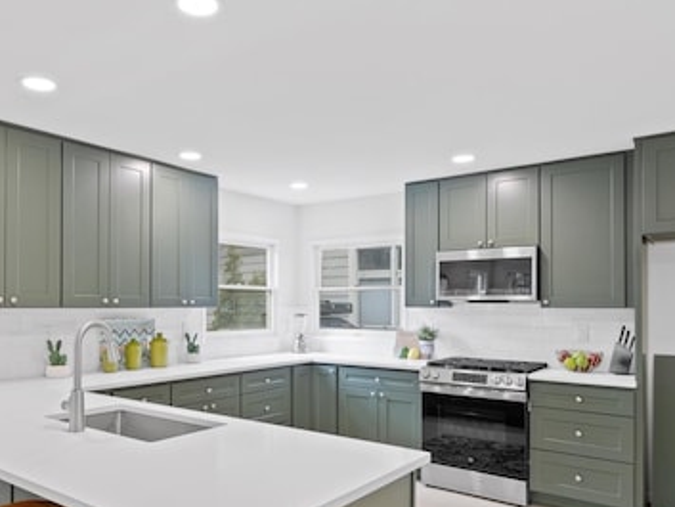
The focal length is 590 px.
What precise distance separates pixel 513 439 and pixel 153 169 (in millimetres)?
3148

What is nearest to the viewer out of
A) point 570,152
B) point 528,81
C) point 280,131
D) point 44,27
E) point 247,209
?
point 44,27

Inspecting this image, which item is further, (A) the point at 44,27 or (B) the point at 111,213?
(B) the point at 111,213

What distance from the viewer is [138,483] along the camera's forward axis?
1484mm

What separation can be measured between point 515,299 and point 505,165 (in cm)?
99

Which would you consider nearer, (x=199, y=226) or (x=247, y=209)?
(x=199, y=226)

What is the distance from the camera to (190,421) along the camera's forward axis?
230cm

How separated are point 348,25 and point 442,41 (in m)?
0.40

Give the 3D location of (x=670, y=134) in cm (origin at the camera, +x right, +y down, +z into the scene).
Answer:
(195, -69, 382)

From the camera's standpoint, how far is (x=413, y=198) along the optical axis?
16.7ft

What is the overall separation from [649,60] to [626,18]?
0.47m

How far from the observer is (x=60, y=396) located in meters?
2.83

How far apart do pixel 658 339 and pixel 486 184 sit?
160 cm

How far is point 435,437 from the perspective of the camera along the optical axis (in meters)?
4.45

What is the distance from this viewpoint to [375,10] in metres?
2.20

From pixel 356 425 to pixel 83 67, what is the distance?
11.4 ft

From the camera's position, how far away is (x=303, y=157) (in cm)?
422

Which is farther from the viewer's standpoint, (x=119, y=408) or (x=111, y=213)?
(x=111, y=213)

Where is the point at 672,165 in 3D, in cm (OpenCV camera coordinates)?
(196, -51, 382)

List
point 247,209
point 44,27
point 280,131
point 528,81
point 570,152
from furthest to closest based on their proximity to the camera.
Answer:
1. point 247,209
2. point 570,152
3. point 280,131
4. point 528,81
5. point 44,27

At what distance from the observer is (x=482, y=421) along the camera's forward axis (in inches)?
168

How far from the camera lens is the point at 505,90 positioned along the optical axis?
3.02m

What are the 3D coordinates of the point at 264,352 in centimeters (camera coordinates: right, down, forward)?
(-72, 97, 563)
